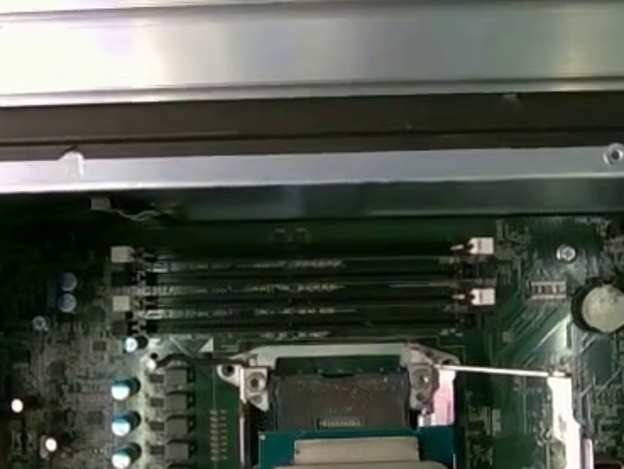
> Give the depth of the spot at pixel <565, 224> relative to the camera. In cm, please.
29 centimetres
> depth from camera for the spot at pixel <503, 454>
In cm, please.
28 centimetres
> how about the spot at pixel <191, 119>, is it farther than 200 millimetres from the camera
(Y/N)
N
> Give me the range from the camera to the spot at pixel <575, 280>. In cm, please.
28 centimetres
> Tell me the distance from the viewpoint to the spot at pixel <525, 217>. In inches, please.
11 inches
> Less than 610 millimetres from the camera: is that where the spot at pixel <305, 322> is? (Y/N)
Y
